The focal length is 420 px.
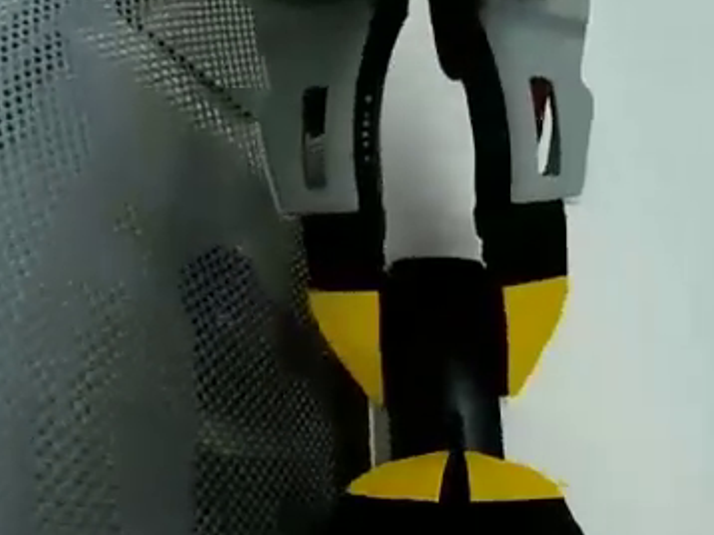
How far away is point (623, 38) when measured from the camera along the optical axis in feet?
0.73

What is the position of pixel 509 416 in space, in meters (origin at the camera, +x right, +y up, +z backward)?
(0.054, -0.056, -0.141)

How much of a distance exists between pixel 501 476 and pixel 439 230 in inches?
4.37

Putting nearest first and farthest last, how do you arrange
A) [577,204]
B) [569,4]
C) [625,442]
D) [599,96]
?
[569,4], [625,442], [577,204], [599,96]

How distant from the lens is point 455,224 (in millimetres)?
176

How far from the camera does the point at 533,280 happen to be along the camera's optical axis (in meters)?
0.11

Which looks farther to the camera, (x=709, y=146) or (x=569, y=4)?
(x=709, y=146)

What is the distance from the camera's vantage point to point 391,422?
0.13 metres

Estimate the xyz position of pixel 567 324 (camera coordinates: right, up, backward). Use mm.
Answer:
(82, -24, -151)

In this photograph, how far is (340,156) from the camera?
104 mm

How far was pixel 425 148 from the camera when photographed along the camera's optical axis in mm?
195

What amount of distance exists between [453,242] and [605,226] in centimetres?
7.1

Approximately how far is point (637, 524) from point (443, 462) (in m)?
0.10

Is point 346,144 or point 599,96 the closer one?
point 346,144

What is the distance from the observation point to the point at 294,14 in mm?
88

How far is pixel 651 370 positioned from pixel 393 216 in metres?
0.13

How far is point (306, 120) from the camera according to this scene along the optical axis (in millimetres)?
102
